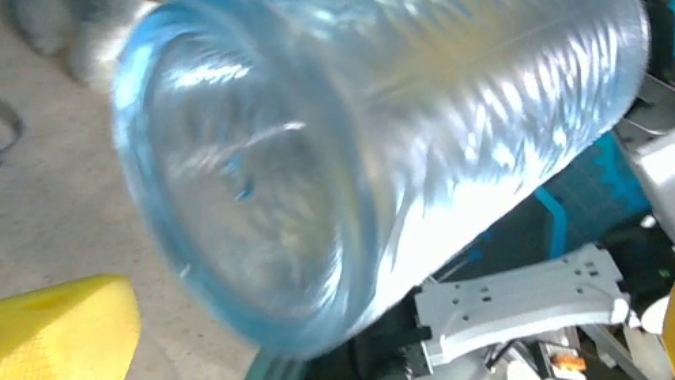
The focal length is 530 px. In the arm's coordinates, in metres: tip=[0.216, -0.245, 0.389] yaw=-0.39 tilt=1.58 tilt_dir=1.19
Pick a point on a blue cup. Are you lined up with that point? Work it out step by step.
Blue cup: at (391, 101)
Going straight down, the gripper lands at: (397, 307)
Gap right in the picture ≈ -0.025 m
Gap up in the picture ≈ 0.011 m
Picture right, in the arm's axes = (cos(yaw), sin(yaw)) = (cos(-0.39), sin(-0.39)) = (0.925, -0.380)
Picture up, in the arm's axes = (-sin(yaw), cos(yaw)) = (0.380, 0.925)
Move = gap right · picture right + gap up · picture up = -0.025 · (0.925, -0.380) + 0.011 · (0.380, 0.925) = (-0.019, 0.020) m
New position = tip + move = (0.216, -0.245) + (-0.019, 0.020) = (0.197, -0.225) m
Length of the move = √((-0.019)² + 0.020²) = 0.028 m
Lined up (within 0.02 m)? 0.028 ≥ 0.02, so no
